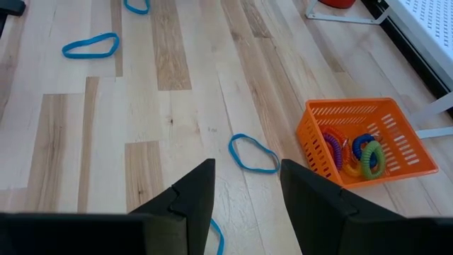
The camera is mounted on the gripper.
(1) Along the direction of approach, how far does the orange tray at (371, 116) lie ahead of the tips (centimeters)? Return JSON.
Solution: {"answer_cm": 23.6}
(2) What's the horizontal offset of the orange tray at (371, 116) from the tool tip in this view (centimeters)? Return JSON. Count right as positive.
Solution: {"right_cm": 20.8}
